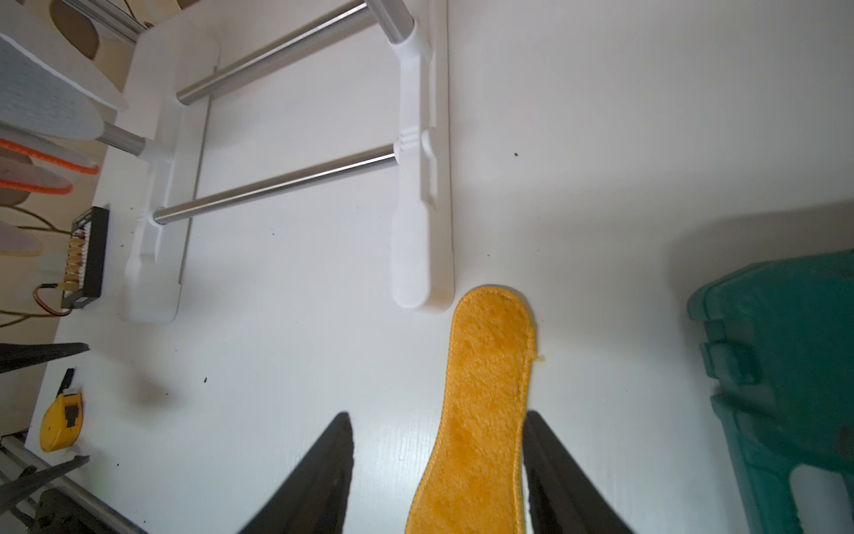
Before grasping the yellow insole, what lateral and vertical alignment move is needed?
right 0.021 m / down 0.132 m
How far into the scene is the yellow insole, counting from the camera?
0.198 m
